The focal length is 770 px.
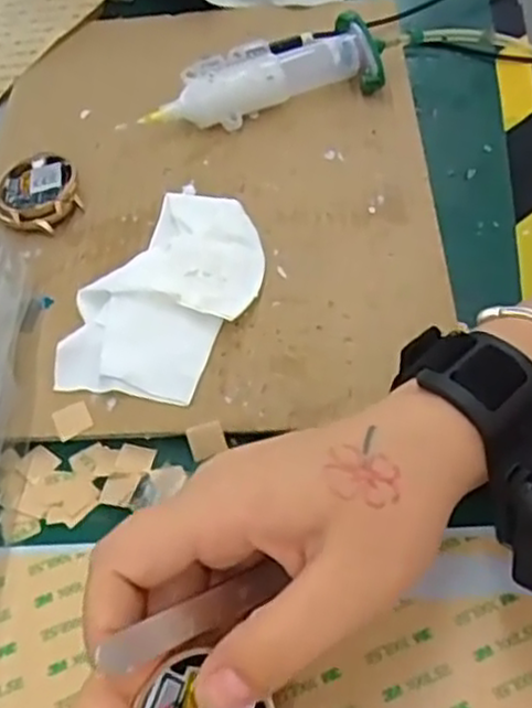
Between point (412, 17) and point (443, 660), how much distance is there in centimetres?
39.7

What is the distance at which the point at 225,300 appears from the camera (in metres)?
0.361

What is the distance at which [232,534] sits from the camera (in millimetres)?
230

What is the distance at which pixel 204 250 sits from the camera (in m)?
0.379

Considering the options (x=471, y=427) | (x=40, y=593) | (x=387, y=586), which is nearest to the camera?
(x=387, y=586)

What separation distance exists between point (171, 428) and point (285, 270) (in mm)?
98

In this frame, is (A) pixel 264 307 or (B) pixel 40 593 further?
(A) pixel 264 307

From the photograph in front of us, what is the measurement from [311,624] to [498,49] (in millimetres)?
392

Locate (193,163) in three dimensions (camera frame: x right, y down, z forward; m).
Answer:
(-0.041, -0.109, 0.431)

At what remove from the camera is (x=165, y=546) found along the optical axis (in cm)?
23.0

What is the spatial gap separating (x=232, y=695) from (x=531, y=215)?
11.16 inches

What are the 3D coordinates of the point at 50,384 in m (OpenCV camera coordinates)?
(-0.098, 0.013, 0.352)

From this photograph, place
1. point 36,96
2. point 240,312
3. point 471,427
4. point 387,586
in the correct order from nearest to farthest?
point 387,586 → point 471,427 → point 240,312 → point 36,96

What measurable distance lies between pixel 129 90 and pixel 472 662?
0.374m

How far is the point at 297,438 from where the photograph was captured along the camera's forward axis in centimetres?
25.5

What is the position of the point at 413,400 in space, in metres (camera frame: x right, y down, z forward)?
(0.049, 0.015, 0.260)

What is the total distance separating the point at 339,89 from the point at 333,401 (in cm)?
21.8

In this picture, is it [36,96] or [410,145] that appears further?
[36,96]

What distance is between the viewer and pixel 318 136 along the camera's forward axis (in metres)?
0.438

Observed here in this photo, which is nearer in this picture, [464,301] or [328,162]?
[464,301]

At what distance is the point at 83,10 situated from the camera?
524mm

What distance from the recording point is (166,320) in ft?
1.175

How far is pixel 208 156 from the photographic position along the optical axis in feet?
1.420
